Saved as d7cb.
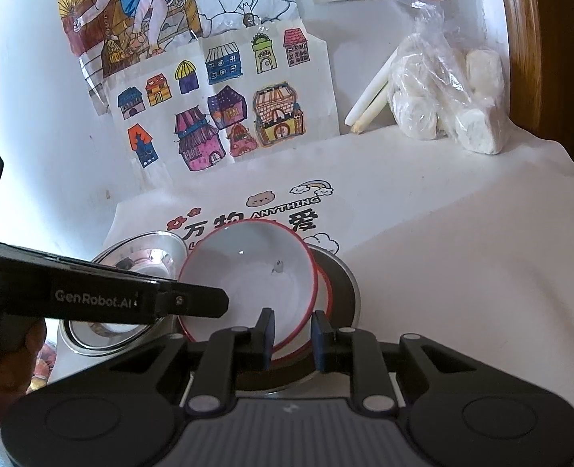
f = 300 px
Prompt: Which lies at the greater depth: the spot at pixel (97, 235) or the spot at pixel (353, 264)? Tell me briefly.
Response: The spot at pixel (97, 235) is deeper.

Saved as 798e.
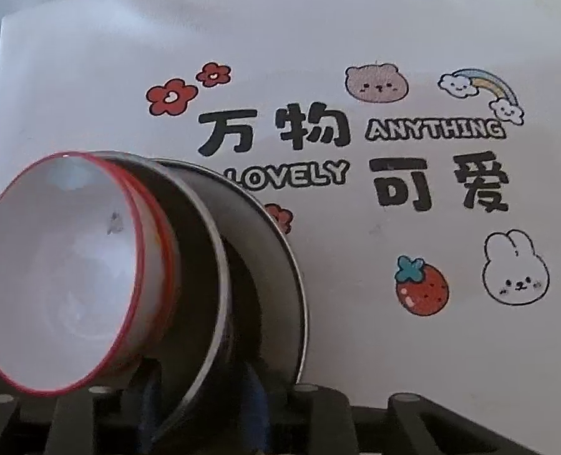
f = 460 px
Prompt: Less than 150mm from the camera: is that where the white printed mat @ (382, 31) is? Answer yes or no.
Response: no

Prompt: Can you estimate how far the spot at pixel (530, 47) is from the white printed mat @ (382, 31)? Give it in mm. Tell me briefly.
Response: Close to 113mm.

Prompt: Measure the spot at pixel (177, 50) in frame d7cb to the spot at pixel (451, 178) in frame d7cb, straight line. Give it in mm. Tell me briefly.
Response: Around 436mm.

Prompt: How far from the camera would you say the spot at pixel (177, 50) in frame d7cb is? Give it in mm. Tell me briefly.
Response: Close to 378mm.

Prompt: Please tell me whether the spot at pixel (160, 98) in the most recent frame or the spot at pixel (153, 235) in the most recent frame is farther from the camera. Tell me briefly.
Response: The spot at pixel (160, 98) in the most recent frame sits farther back.

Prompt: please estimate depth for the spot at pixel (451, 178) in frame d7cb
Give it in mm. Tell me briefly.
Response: 326mm, roughly.

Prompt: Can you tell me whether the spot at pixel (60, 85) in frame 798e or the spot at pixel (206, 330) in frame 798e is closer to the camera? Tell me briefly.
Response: The spot at pixel (206, 330) in frame 798e.

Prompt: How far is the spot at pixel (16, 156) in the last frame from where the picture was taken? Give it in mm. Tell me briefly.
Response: Close to 259mm.

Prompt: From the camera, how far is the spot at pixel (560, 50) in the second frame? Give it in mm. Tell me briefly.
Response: Close to 280mm.

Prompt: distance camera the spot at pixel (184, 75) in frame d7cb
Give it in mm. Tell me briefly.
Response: 405mm from the camera.

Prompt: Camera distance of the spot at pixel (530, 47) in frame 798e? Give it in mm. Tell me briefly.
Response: Maybe 281mm.

